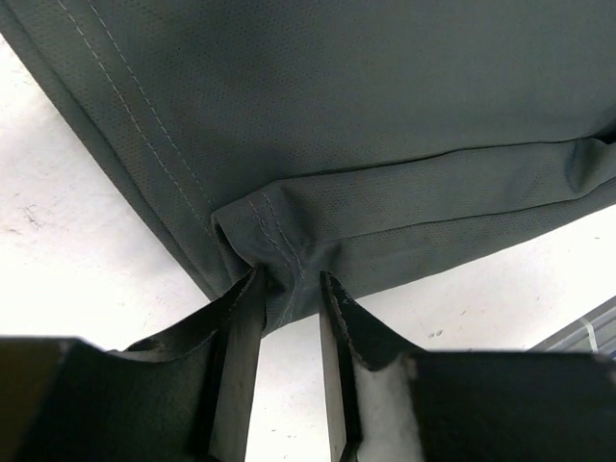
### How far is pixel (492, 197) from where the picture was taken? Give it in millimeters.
179 mm

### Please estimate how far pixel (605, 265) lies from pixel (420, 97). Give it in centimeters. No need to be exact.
20 cm

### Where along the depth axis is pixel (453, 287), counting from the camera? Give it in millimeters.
214 mm

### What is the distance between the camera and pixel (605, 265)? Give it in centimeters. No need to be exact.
25 cm

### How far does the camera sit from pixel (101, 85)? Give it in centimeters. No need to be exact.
11 cm

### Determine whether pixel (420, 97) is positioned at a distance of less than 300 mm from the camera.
Yep

